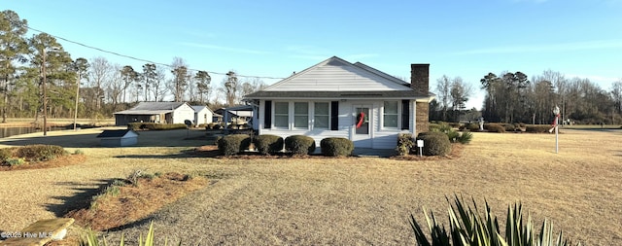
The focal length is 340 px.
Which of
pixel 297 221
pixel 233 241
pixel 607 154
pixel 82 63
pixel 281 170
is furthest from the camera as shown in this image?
pixel 82 63

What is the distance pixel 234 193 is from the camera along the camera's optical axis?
23.7ft

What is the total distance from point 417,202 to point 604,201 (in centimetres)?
369

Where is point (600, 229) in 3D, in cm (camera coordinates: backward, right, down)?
(-503, 425, 157)

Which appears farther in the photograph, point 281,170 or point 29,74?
point 29,74

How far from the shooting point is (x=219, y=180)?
877 centimetres

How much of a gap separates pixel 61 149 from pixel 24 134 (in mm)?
23134

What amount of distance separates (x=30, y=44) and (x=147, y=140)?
36.0 metres

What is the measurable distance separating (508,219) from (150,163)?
38.3 ft

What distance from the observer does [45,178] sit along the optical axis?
9.09 m

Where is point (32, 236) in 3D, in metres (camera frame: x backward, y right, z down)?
(-4.33, -3.52, 1.44)

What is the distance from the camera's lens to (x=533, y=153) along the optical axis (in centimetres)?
1459

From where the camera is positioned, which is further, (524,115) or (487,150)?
(524,115)

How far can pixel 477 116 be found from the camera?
69.6 metres

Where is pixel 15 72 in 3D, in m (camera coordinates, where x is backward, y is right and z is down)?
(-44.12, -38.13, -6.51)

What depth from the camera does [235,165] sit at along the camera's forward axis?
443 inches

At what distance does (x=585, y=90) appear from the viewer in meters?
65.0

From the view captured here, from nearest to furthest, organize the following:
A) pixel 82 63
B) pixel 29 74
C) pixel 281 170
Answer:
pixel 281 170, pixel 29 74, pixel 82 63

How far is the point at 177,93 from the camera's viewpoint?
68.1 metres

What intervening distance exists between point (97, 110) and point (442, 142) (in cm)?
6433

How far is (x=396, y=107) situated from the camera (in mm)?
15211

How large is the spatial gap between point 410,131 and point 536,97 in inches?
2271

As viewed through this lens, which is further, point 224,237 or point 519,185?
point 519,185
